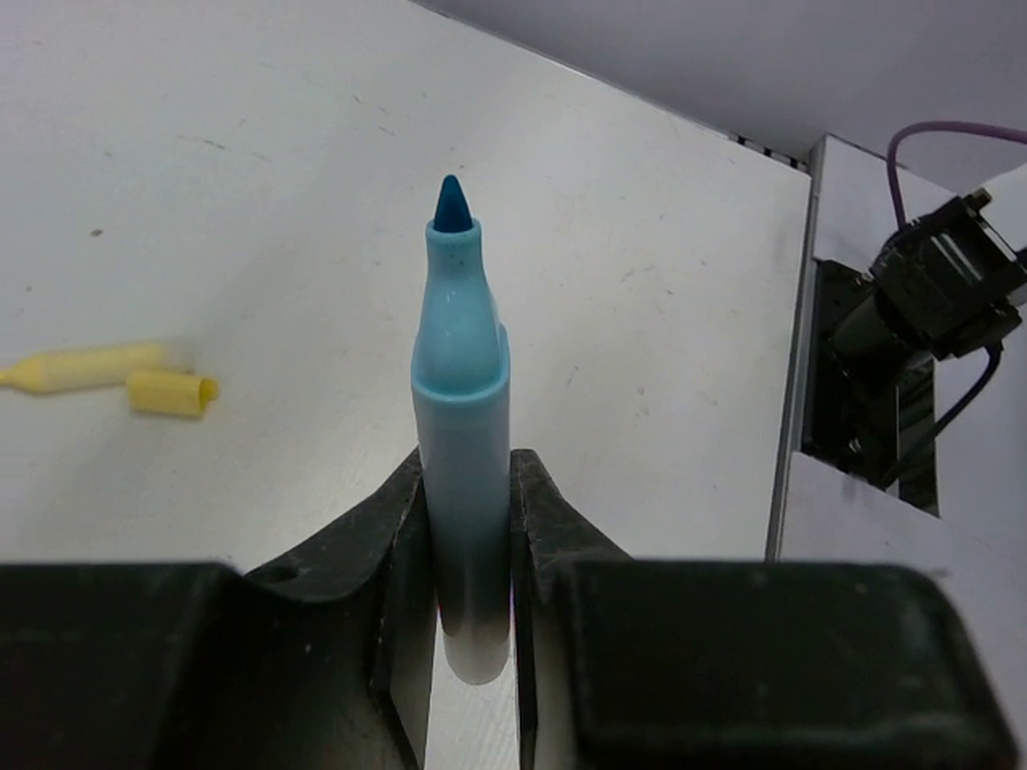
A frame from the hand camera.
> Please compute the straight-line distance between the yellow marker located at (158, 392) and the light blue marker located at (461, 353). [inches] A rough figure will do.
approx. 13 in
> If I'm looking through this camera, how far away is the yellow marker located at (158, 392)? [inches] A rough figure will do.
approx. 14 in
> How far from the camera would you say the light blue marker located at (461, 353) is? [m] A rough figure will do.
approx. 0.09 m
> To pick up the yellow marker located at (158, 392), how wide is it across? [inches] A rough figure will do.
approx. 1 in
